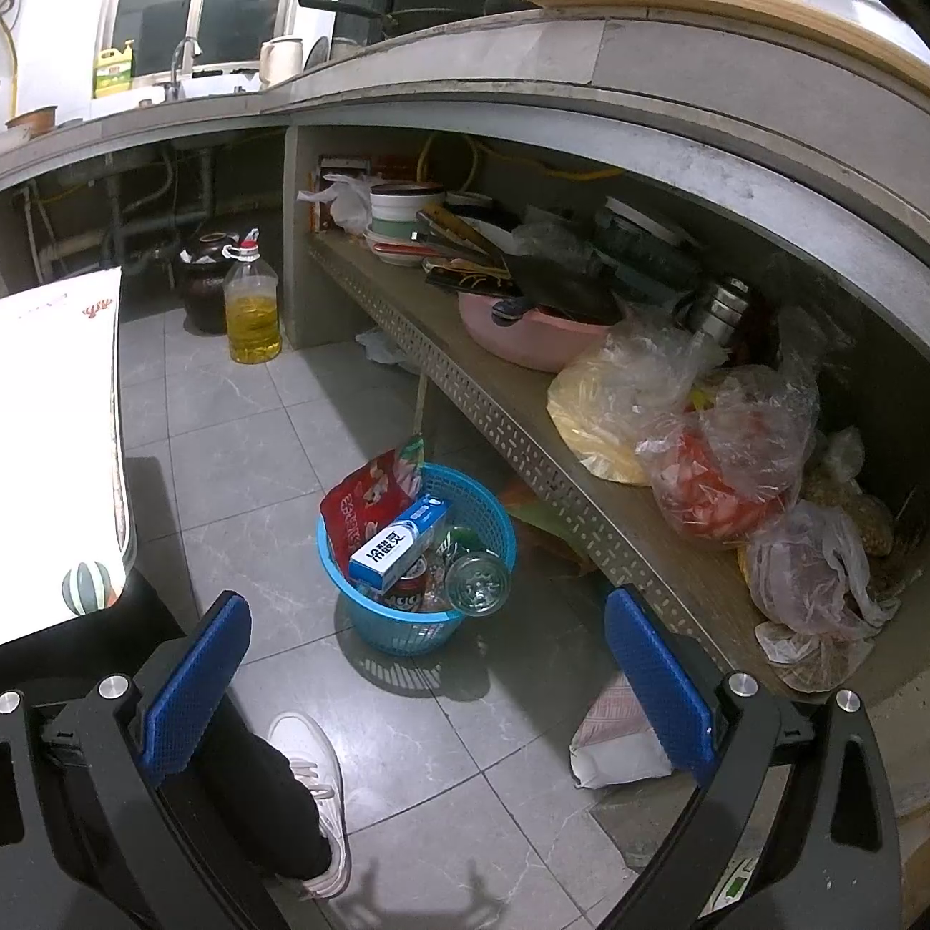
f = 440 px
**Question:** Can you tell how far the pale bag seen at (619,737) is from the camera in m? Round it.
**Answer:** Roughly 0.46m from the viewpoint.

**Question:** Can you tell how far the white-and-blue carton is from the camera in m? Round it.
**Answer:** Roughly 0.53m from the viewpoint.

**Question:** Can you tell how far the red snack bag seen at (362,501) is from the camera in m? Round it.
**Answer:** Roughly 0.54m from the viewpoint.

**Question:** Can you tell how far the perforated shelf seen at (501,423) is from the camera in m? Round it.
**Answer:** Roughly 0.51m from the viewpoint.

